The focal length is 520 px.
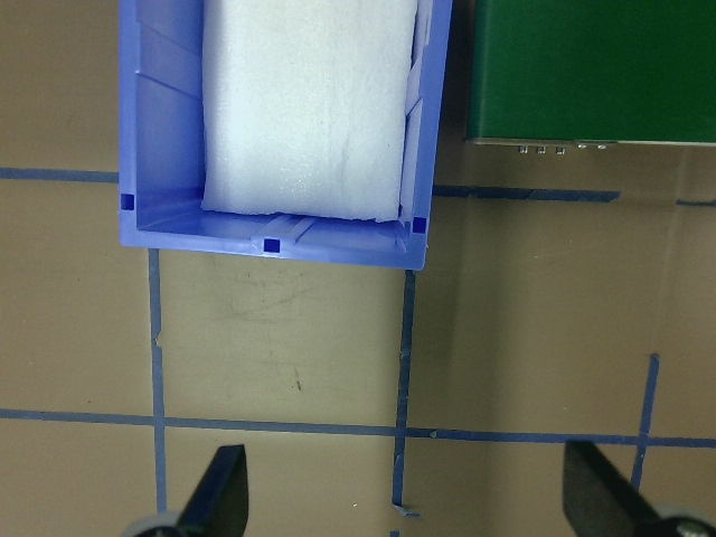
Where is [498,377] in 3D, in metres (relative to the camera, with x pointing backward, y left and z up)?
(-0.502, -0.133, -0.104)

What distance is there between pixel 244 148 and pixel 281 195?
0.158 feet

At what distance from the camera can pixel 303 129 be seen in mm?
424

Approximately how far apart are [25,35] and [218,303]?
0.933 ft

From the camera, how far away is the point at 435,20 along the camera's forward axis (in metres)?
0.311

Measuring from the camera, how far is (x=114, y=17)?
0.440 m

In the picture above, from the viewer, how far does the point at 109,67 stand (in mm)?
449

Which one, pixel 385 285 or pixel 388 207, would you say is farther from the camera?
pixel 385 285

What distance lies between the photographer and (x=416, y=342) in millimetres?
496

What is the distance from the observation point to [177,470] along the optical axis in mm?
525

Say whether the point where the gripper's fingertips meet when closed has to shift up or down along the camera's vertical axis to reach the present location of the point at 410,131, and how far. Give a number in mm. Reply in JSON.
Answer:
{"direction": "up", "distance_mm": 163}

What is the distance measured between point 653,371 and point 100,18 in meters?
0.597

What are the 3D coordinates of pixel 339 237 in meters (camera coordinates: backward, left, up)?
(-0.375, 0.016, 0.024)

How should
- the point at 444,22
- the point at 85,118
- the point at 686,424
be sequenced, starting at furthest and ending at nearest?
the point at 686,424, the point at 85,118, the point at 444,22

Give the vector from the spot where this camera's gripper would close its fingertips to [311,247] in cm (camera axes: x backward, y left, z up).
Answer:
(-17.6, 4.4, 7.2)

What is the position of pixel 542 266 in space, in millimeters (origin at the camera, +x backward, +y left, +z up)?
(-480, -168, 3)

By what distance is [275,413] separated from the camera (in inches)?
20.14

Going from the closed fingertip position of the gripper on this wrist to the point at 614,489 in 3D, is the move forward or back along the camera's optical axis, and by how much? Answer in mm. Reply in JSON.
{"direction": "back", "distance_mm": 43}

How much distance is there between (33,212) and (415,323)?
368mm

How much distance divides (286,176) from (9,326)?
31.3 cm

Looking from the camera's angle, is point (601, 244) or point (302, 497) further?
point (302, 497)

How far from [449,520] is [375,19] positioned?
0.479 meters

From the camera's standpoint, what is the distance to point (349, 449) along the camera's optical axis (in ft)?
1.701

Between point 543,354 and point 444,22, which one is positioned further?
point 543,354

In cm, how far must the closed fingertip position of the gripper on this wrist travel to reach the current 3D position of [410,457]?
38.4

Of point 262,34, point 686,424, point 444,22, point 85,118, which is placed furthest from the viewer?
point 686,424

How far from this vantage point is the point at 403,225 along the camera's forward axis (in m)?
0.405
